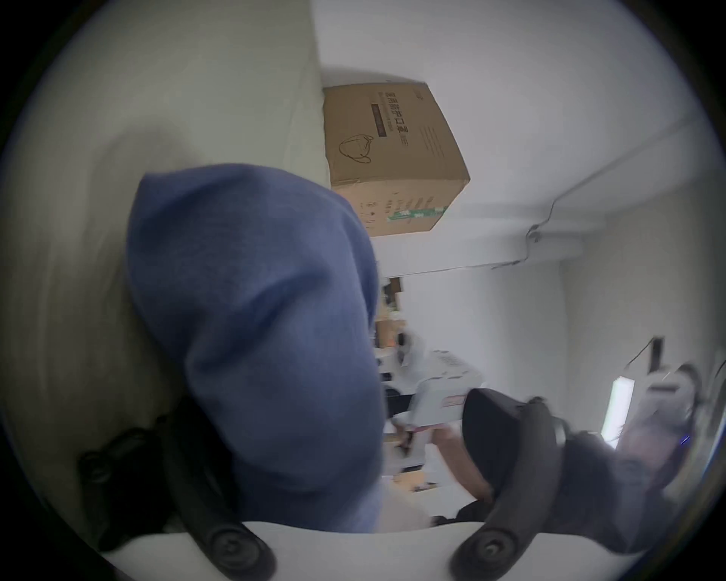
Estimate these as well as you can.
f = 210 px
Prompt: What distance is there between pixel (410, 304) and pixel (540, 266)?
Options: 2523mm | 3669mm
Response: 2523mm

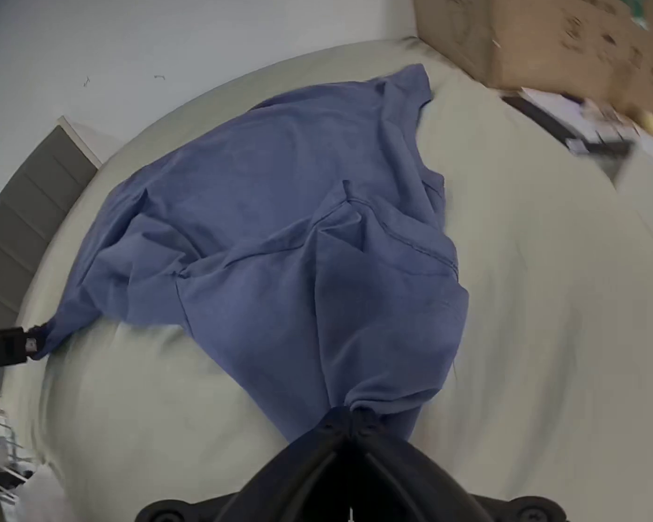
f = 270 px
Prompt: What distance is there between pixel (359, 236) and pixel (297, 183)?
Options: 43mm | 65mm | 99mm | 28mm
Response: 99mm

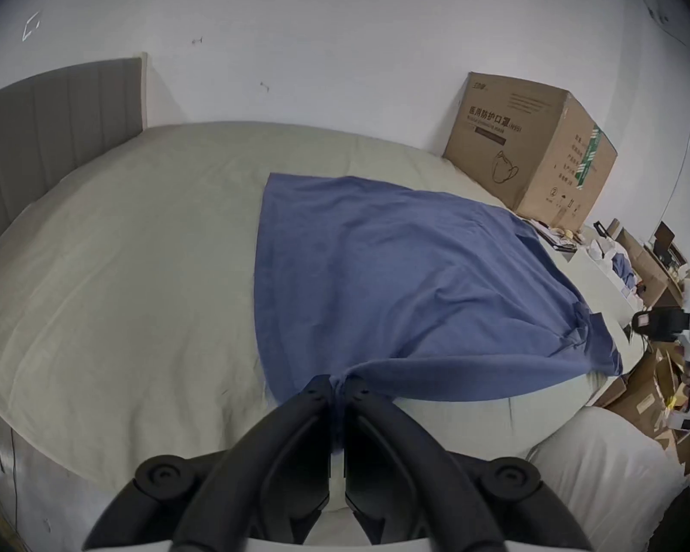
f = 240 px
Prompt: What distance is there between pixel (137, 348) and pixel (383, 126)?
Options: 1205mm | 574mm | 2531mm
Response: 1205mm

